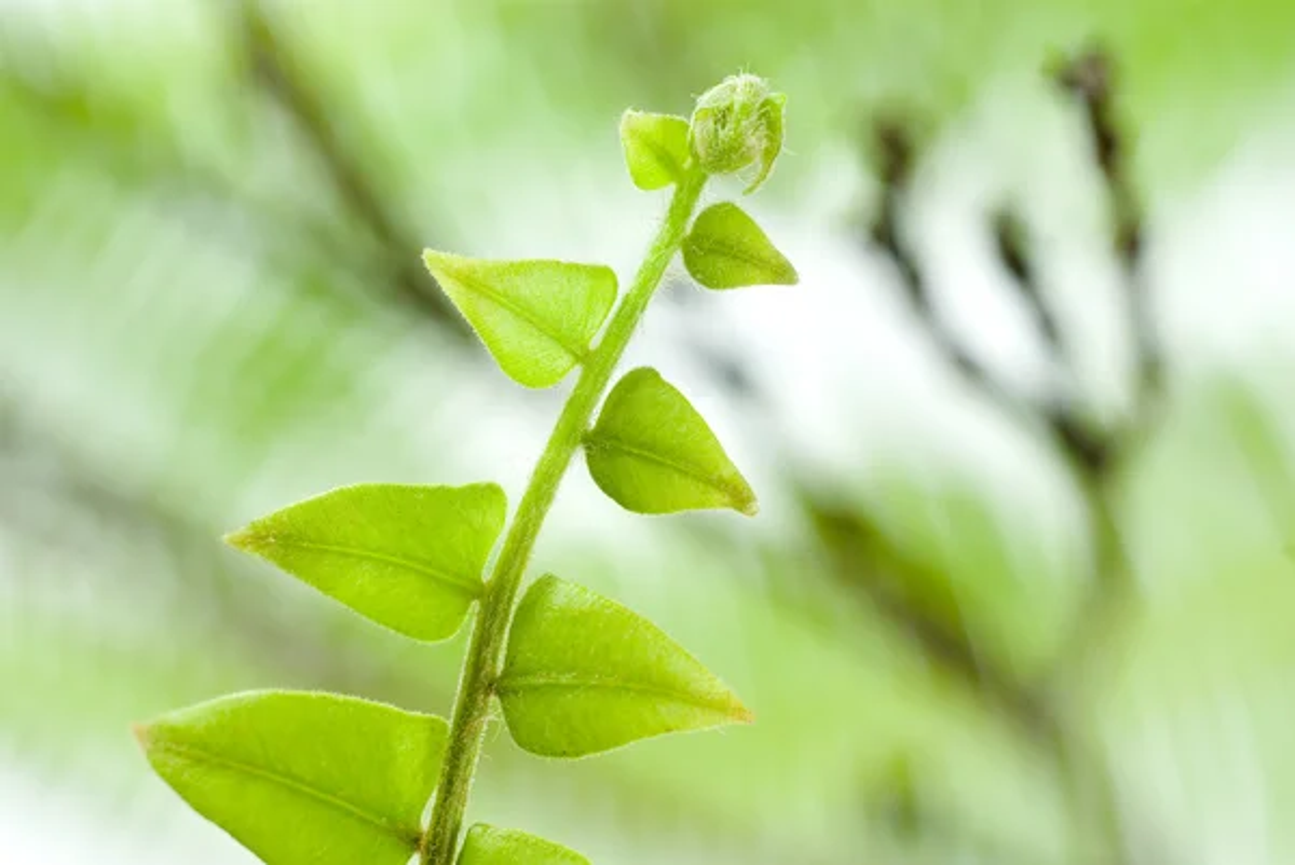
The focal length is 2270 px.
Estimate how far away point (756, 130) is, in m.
0.14
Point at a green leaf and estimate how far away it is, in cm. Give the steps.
Location: (389, 551)
Endpoints: (227, 540), (488, 555)
Apparent span = √((488 - 227)² + (555 - 540)²) = 261 px
Real span ≈ 1.8 cm
Distance from the camera = focal length · real span / apparent span = 2270 · 1.8 / 261 = 15.7 cm
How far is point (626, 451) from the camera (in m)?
0.15
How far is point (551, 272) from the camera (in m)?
0.15
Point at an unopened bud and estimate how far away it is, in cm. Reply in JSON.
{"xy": [739, 128], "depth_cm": 14.0}
